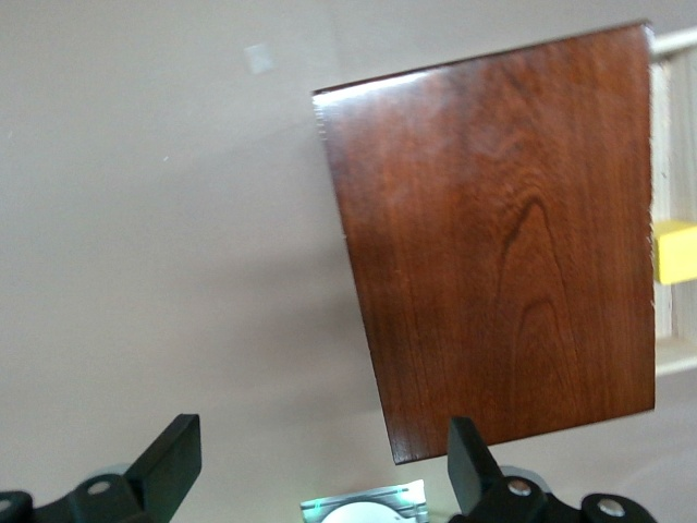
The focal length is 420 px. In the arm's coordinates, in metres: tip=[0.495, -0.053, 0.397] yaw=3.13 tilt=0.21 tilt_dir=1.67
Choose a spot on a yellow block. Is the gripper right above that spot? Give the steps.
Yellow block: pixel (673, 236)
Going straight down, the gripper lands at: (336, 224)
Gap right in the picture ≈ 0.324 m
Gap up in the picture ≈ 0.012 m (measured parallel to the ground, though from here the point appears below the landing spot)
Picture right, in the arm's axes = (cos(yaw), sin(yaw)) = (cos(3.13), sin(3.13)) = (-1.000, 0.012)
Picture up, in the arm's axes = (-sin(yaw), cos(yaw)) = (-0.012, -1.000)
Move = gap right × picture right + gap up × picture up = 0.324 × (-1.000, 0.012) + 0.012 × (-0.012, -1.000) = (-0.324, -0.008) m
Goal = tip + move = (0.495, -0.053) + (-0.324, -0.008) = (0.171, -0.061) m
Distance to move = √((-0.324)² + (-0.008)²) = 0.324 m
Lined up (within 0.02 m)? 0.324 ≥ 0.02, so no
